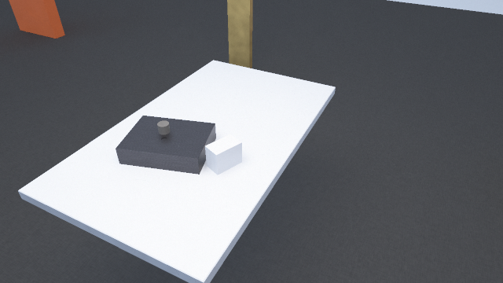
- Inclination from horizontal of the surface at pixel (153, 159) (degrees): 90 degrees
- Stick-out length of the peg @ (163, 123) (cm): 2.5 cm
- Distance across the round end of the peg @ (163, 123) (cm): 3.0 cm
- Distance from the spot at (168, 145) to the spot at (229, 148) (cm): 15.8 cm
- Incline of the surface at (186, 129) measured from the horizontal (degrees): 0 degrees
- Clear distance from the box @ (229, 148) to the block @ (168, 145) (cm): 0.9 cm
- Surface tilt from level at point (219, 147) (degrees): 1 degree
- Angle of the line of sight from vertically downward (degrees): 54 degrees
